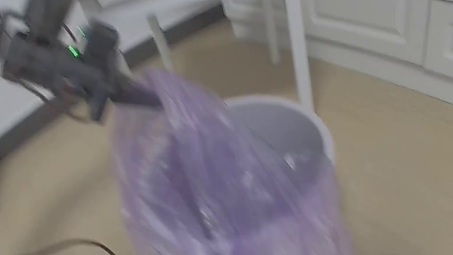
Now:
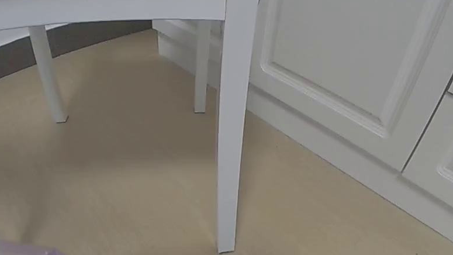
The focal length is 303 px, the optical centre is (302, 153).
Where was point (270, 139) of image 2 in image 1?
[331, 71]
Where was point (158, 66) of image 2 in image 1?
[238, 44]
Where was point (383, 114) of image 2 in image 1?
[398, 27]
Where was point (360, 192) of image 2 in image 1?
[400, 90]
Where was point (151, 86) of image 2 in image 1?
[236, 57]
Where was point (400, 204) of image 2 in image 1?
[431, 92]
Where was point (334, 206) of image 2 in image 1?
[380, 100]
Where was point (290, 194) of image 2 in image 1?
[348, 98]
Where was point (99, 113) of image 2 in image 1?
[205, 80]
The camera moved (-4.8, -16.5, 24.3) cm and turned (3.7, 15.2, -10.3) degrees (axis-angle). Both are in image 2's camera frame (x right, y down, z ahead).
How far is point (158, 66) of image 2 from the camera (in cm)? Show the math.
In image 1: (238, 44)
Lens distortion: too large to triangulate
Estimated depth ≈ 81.3 cm
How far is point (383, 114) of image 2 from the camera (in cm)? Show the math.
In image 1: (398, 27)
Lens distortion: too large to triangulate
Estimated depth ≈ 50.6 cm
